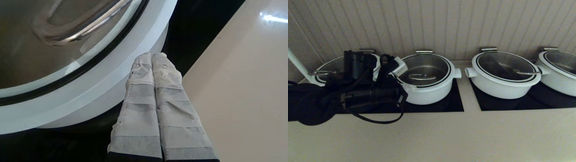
depth of the spot at (207, 26): 30.4 centimeters
depth of the spot at (28, 12): 32.2 centimeters
depth of the spot at (231, 3): 31.1 centimeters
depth of the spot at (284, 34): 29.1 centimeters
